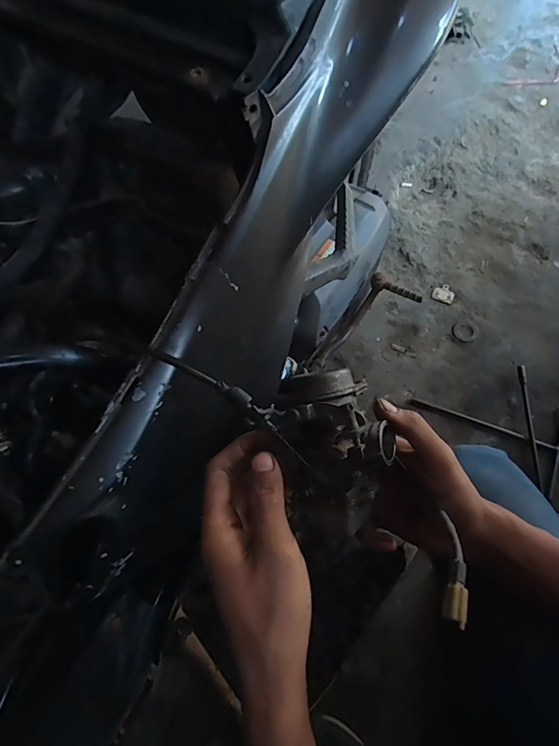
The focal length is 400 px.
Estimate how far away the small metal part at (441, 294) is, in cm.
98.0
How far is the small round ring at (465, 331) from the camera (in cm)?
92.6
